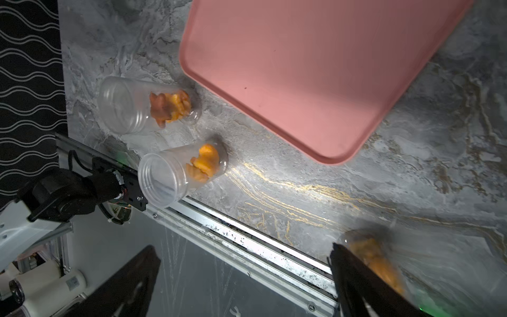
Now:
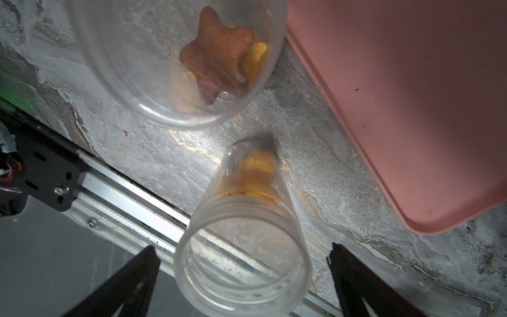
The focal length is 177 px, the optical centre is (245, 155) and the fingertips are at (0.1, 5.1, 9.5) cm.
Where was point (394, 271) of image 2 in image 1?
[347, 210]
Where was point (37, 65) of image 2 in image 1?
[126, 142]
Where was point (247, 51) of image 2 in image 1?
[166, 102]
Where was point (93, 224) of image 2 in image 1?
[155, 216]
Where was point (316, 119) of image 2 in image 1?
[234, 114]
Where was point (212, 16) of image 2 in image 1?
[152, 94]
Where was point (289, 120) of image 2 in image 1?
[221, 121]
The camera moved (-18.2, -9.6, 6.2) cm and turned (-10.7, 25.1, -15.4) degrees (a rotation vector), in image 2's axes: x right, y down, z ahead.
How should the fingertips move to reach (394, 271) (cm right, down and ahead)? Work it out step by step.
Same point in image 1: (347, 210)
Lens distortion: small
Without the rotation = (347, 210) rotated by (10.7, -25.1, 15.4) degrees = (248, 183)
Parallax in x = 248 - 394 = -146 px
Pixels from centre = 248 - 245 = 3 px
Depth = (focal length * move right - pixels from centre * move ahead) / parallax = (177 * (-18.2) - 3 * 6.2) / (-146) = (-3221.4 - 18.6) / (-146) = -3240 / (-146) = 22.2 cm
Right of the camera ~ 18.7 cm
Down from the camera ~ 13.6 cm
Offset = (right, down, depth) - fingertips = (18.7, 13.6, 22.2) - (0.1, 5.1, 9.5) = (18.6, 8.5, 12.7) cm
Between the fingers? no
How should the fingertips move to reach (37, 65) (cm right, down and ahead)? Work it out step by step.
Same point in image 1: (126, 142)
Lens distortion: small
Without the rotation = (126, 142) rotated by (10.7, -25.1, 15.4) degrees = (-45, 19)
Parallax in x = -45 - 37 = -82 px
Pixels from centre = -45 - 245 = -290 px
Depth = (focal length * move right - pixels from centre * move ahead) / parallax = (177 * (-18.2) - (-290) * 6.2) / (-82) = (-3221.4 - (-1798)) / (-82) = -1423.4 / (-82) = 17.4 cm
Right of the camera ~ -20.5 cm
Down from the camera ~ -8.2 cm
Offset = (right, down, depth) - fingertips = (-20.5, -8.2, 17.4) - (0.1, 5.1, 9.5) = (-20.6, -13.3, 7.9) cm
Between the fingers? no
